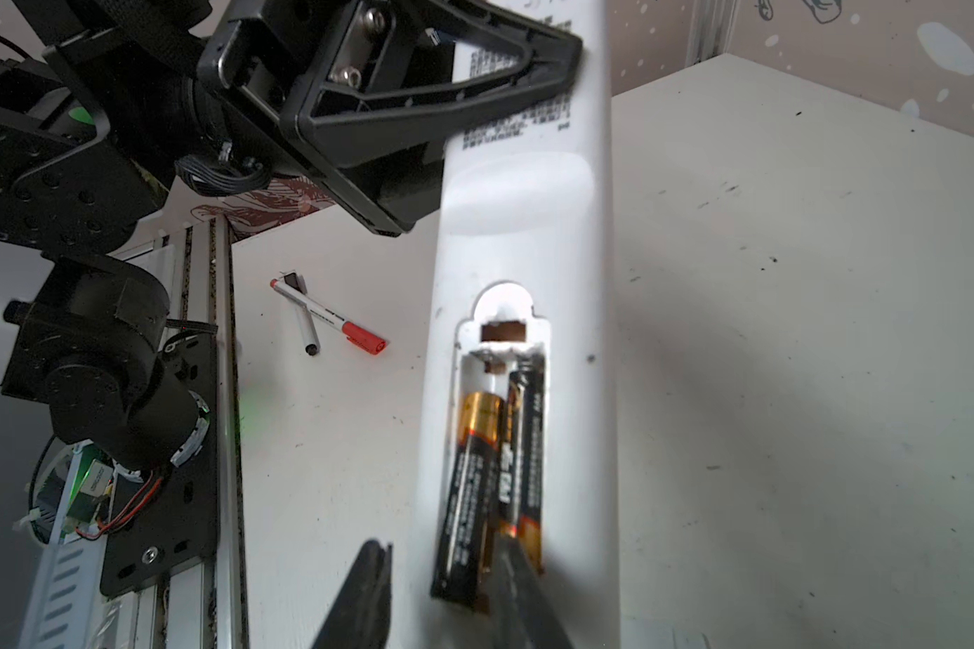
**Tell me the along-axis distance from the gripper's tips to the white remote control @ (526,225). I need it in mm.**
56 millimetres

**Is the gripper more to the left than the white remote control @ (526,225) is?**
yes

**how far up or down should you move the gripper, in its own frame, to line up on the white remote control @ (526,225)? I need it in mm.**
45 millimetres up

